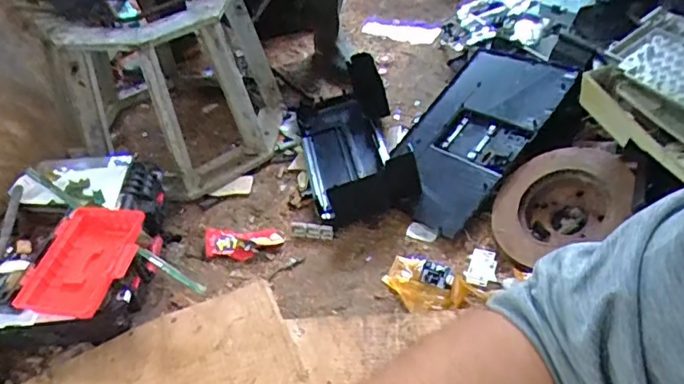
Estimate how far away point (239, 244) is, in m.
1.073
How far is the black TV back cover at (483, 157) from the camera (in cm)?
110.7
